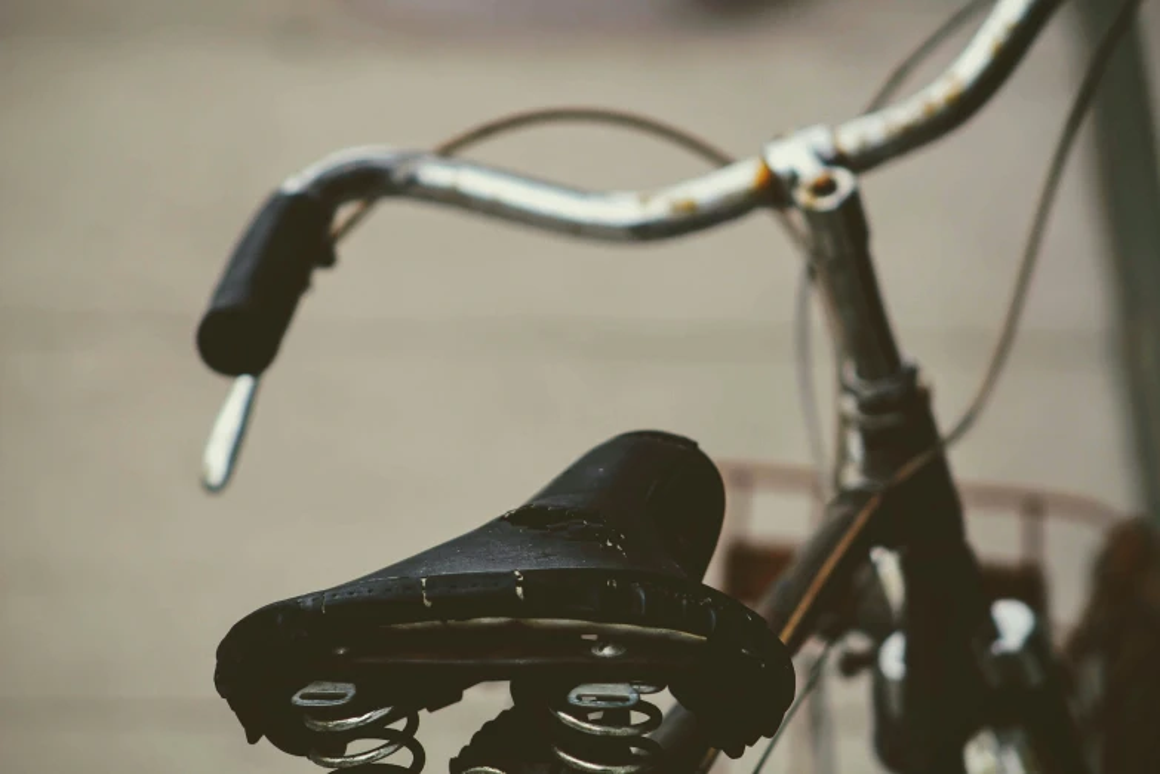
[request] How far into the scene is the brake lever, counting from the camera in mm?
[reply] 857
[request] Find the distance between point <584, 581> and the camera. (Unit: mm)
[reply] 576
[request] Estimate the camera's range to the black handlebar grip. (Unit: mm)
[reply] 787
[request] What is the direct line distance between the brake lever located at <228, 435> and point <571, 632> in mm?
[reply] 335
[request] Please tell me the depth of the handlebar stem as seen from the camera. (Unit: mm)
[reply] 801
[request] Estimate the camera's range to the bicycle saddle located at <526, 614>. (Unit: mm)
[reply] 575
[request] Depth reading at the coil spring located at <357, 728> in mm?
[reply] 618
